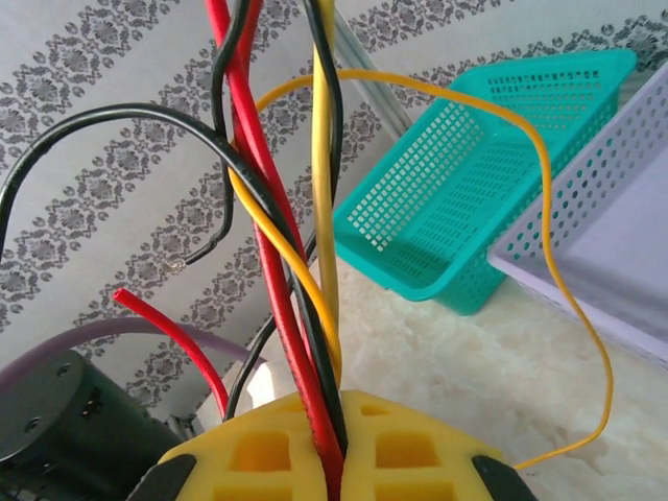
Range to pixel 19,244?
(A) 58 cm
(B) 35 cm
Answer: (A) 58 cm
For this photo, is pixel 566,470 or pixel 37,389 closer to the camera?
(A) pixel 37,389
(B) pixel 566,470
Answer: (A) pixel 37,389
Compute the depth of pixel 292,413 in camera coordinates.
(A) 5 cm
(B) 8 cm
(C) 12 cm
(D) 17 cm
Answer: (B) 8 cm
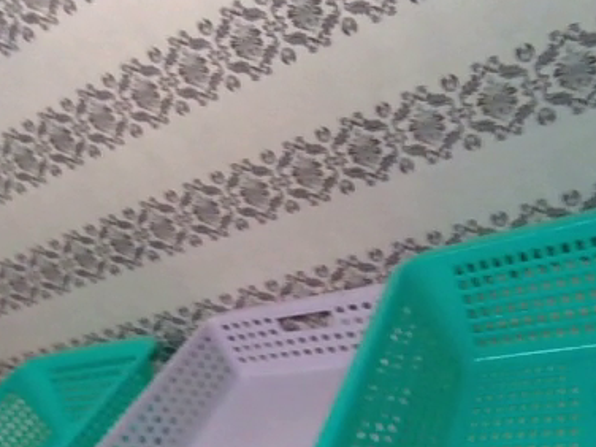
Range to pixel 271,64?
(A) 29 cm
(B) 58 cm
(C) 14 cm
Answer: (B) 58 cm
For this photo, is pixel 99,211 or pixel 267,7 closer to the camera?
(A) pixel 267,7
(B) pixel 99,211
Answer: (A) pixel 267,7
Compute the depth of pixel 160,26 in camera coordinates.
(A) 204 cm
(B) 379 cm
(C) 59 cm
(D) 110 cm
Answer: (C) 59 cm
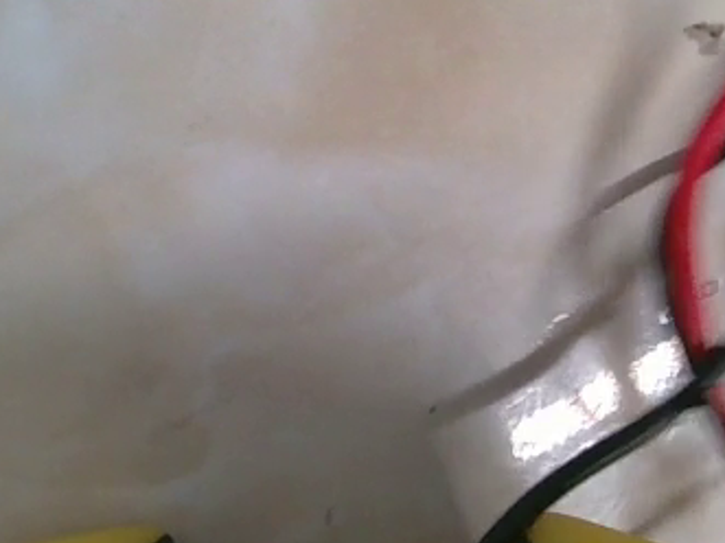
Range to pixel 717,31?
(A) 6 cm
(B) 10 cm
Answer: (B) 10 cm
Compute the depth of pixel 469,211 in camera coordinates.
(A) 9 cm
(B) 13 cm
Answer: (A) 9 cm
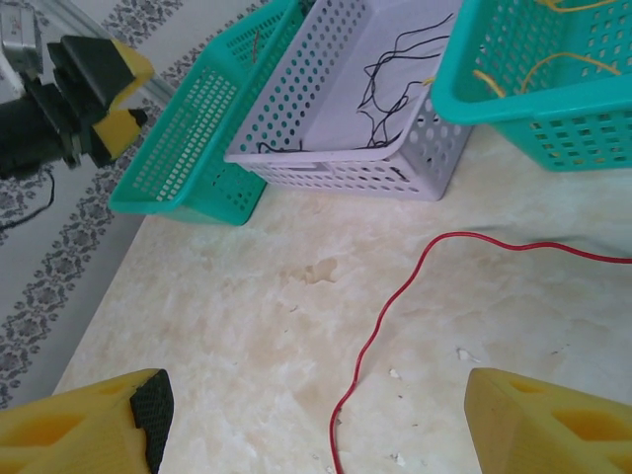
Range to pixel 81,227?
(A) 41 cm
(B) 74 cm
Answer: (B) 74 cm
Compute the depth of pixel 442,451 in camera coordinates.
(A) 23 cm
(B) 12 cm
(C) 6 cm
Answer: (A) 23 cm
